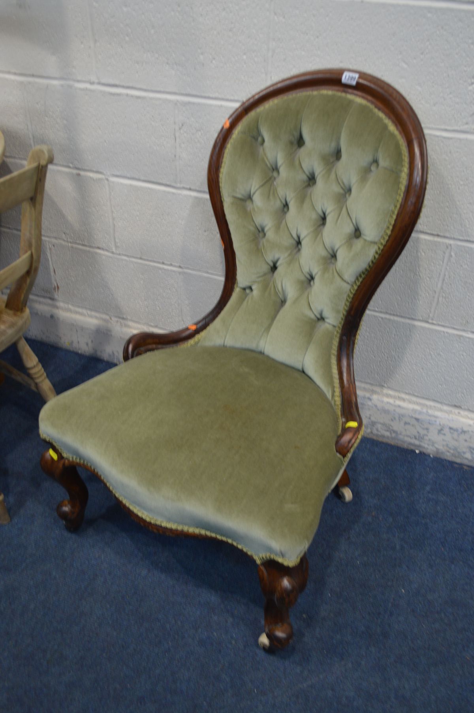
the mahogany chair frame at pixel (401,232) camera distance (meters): 1.32
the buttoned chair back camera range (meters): 1.44
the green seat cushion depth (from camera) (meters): 1.31
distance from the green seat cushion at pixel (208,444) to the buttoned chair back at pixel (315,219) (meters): 0.47
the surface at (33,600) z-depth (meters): 1.48
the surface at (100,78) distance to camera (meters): 1.69
